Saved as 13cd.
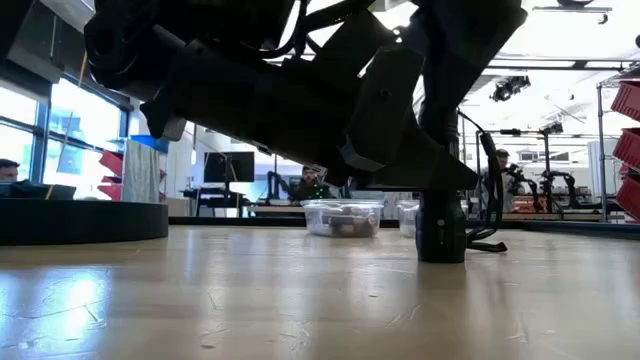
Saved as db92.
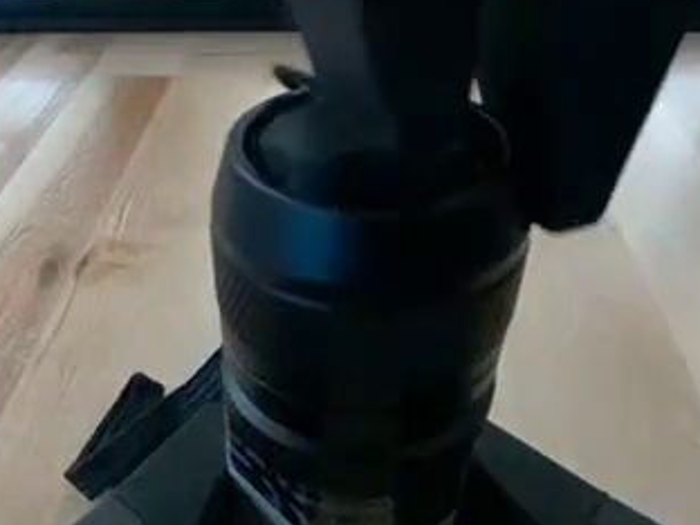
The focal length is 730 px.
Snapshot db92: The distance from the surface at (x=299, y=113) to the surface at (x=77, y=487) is 5.2in.
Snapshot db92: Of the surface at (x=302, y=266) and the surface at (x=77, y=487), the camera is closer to the surface at (x=302, y=266).
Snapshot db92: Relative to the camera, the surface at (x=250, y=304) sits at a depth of 2.6in.
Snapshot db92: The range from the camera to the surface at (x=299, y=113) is 2.7in.
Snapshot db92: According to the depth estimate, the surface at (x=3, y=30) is 16.5in from the camera.
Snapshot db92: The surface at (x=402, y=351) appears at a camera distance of 2.6in.
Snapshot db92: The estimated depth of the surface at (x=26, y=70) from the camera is 14.9in.
